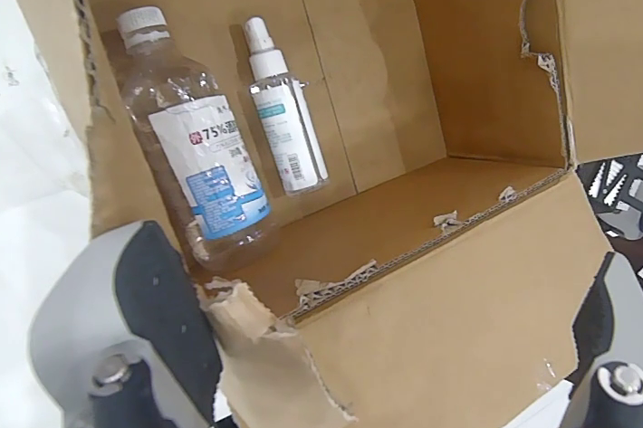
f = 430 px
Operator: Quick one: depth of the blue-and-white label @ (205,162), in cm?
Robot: Roughly 28 cm.
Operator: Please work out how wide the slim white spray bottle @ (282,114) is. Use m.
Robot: roughly 0.04 m
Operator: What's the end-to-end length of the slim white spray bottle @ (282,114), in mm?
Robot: 137 mm end to end.
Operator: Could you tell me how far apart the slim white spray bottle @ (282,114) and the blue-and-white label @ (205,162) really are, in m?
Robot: Looks like 0.08 m.
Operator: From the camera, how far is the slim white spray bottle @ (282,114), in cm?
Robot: Depth: 33 cm.
